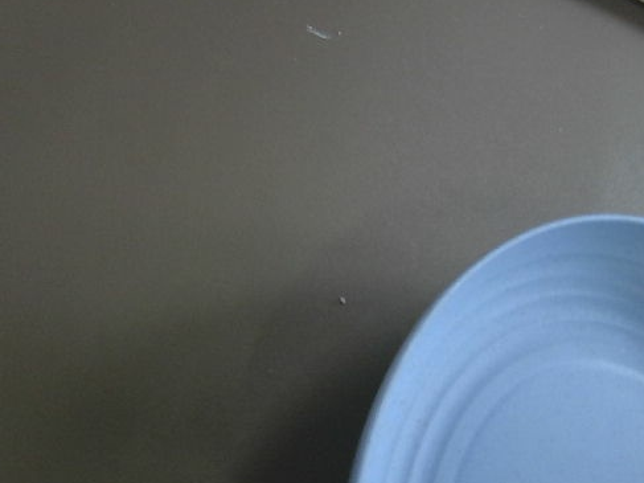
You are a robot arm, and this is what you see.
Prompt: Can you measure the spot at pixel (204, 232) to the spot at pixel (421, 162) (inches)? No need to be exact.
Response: 4 in

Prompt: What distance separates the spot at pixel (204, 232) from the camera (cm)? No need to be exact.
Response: 21 cm

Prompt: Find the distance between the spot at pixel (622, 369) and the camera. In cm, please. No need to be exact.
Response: 22 cm

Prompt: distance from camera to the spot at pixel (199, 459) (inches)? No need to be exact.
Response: 7 in

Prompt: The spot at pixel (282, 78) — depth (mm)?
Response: 243 mm

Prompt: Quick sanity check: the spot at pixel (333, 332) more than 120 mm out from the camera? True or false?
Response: true

